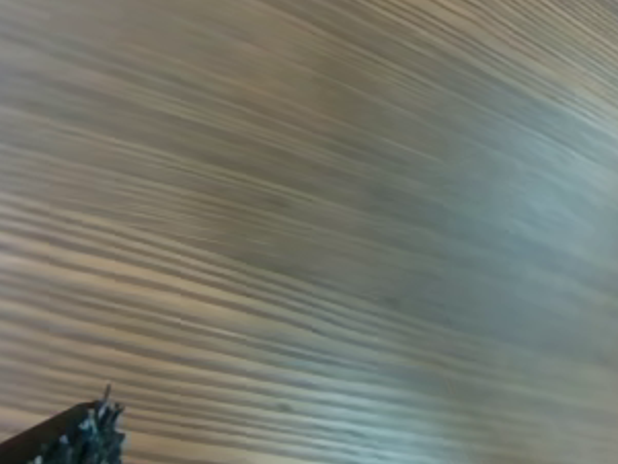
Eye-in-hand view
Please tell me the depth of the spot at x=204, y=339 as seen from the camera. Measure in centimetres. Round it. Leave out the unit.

31

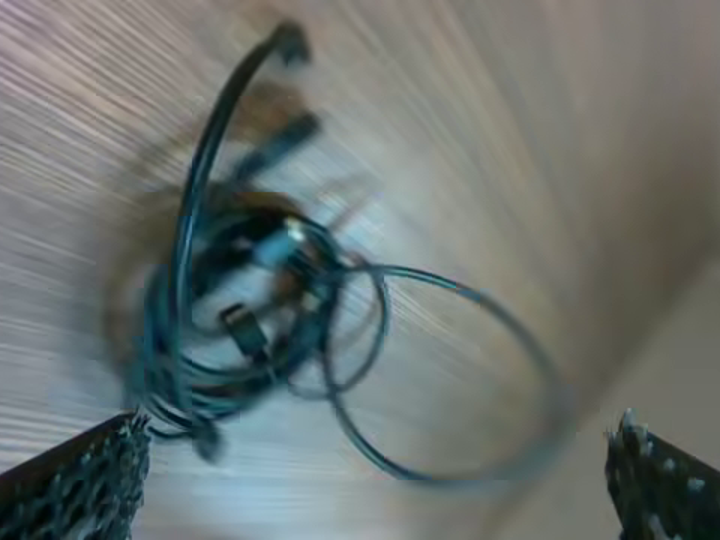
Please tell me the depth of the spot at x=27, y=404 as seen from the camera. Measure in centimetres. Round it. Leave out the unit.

22

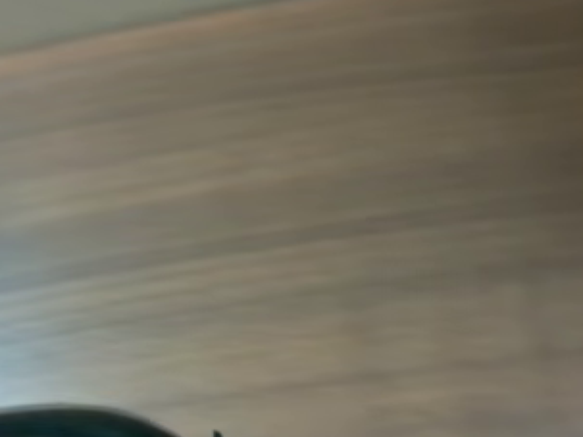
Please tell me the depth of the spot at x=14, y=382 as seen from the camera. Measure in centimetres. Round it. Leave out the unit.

40

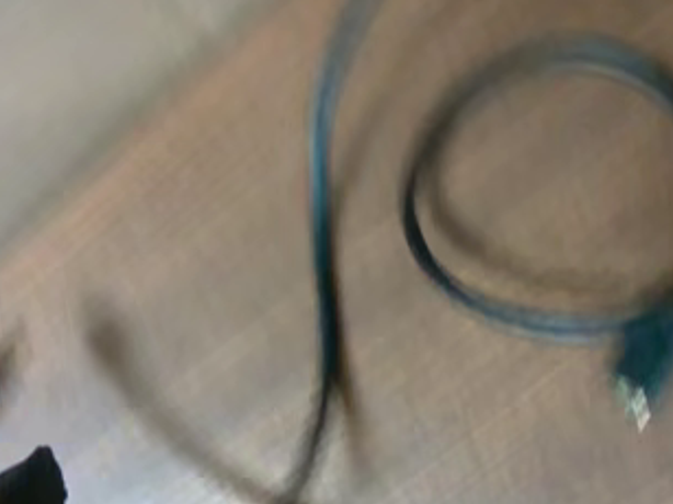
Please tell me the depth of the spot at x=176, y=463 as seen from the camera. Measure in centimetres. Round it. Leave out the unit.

25

